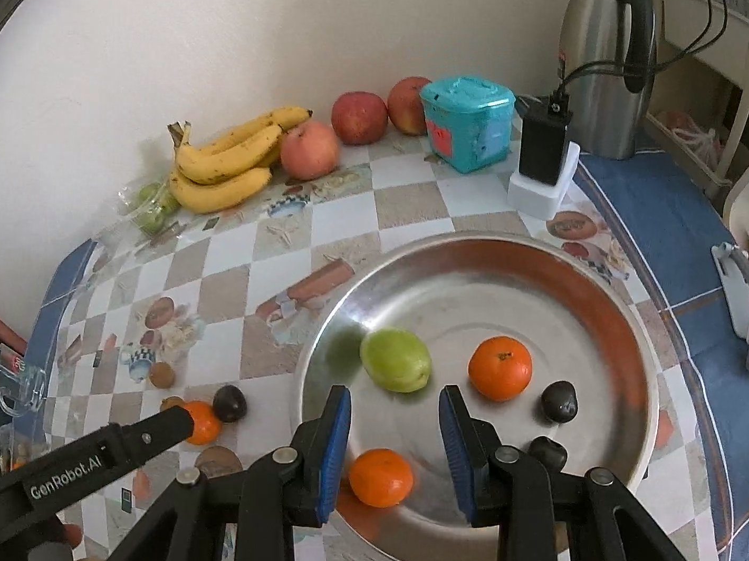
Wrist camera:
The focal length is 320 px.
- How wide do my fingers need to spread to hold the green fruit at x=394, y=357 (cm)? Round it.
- ~4 centimeters
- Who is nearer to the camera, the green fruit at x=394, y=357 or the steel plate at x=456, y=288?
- the green fruit
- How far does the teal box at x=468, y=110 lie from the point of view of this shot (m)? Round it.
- ~0.25 meters
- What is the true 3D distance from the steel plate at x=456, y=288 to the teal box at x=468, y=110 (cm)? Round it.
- ~17 centimeters
